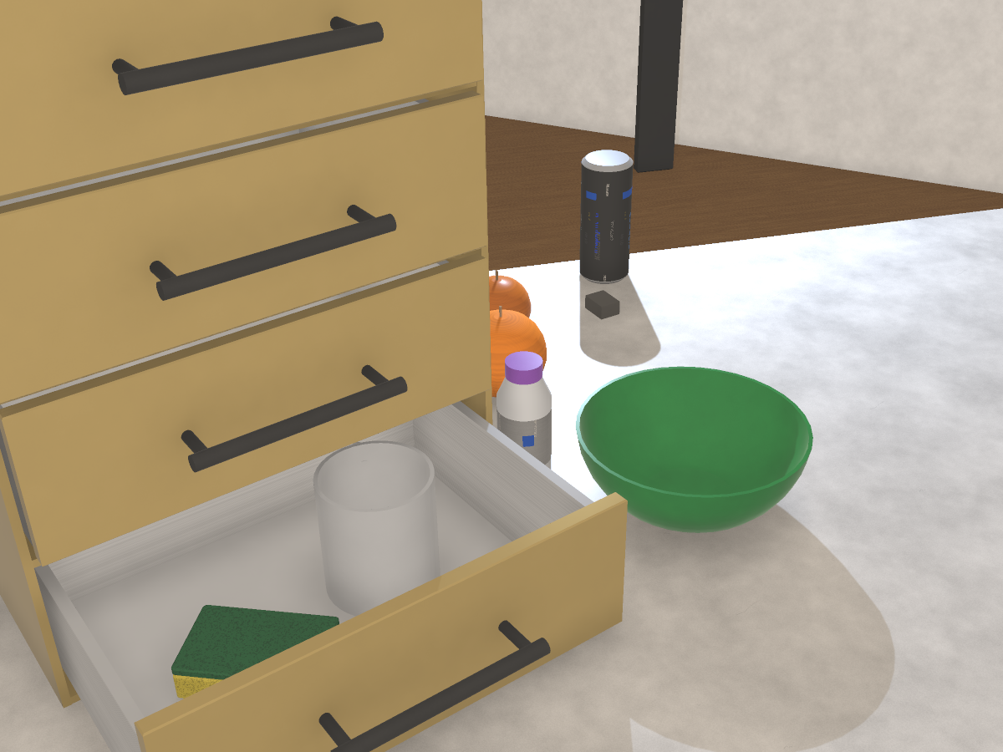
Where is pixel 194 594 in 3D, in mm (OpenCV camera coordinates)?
(-221, 157, 872)

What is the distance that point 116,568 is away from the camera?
2.880 ft

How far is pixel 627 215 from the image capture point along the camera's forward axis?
126.3 cm

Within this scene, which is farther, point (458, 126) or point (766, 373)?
point (766, 373)

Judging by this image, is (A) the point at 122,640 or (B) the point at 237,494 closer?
(A) the point at 122,640

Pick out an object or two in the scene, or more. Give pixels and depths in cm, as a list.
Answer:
- block (602, 304): 122.7 cm
- mug (376, 538): 80.9 cm

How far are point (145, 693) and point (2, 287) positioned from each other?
0.297 meters

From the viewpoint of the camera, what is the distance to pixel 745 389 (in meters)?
1.000

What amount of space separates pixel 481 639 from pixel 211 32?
0.392m

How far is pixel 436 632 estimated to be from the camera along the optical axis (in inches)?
28.69

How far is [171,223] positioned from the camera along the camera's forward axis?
2.236 ft

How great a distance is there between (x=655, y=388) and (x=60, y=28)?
57.1 centimetres

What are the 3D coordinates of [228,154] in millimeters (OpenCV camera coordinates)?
(-155, -126, 691)

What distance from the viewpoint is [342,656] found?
27.10 inches

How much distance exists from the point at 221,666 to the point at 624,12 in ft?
10.847

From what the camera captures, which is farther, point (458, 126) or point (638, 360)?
point (638, 360)

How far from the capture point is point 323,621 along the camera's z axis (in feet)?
2.644

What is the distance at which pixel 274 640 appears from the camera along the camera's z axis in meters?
0.791
